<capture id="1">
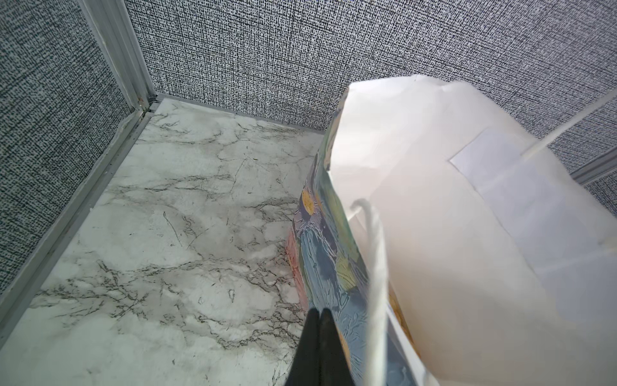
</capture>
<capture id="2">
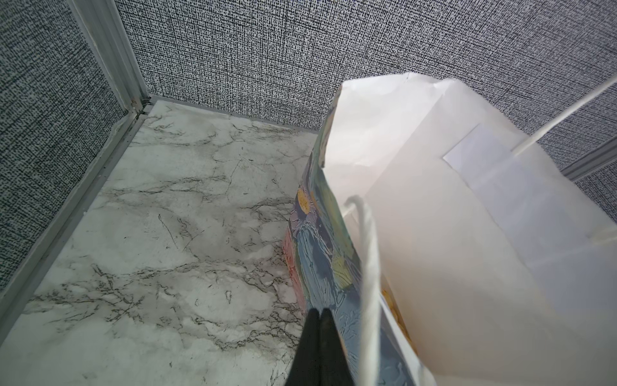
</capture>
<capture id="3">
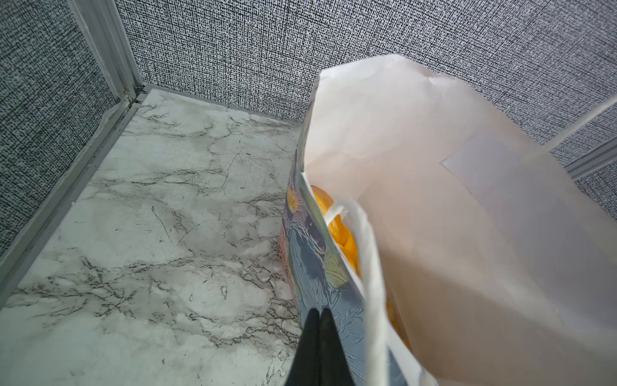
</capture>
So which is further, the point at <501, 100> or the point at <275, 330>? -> the point at <501, 100>
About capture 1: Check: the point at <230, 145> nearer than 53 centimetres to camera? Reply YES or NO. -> YES
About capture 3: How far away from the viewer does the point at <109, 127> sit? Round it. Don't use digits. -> thirty-five centimetres
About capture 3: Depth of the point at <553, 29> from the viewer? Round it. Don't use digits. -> thirty-seven centimetres
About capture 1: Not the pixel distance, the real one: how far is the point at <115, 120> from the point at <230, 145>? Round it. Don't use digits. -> twenty-two centimetres
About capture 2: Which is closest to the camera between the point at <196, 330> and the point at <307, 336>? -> the point at <307, 336>
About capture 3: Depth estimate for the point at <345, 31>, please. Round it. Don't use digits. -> thirty-eight centimetres
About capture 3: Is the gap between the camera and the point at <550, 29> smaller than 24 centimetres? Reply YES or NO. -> NO
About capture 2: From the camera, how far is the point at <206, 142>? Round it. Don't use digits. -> forty centimetres
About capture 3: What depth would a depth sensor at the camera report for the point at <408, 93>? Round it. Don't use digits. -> fourteen centimetres
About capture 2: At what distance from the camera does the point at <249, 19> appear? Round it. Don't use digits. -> thirty-six centimetres
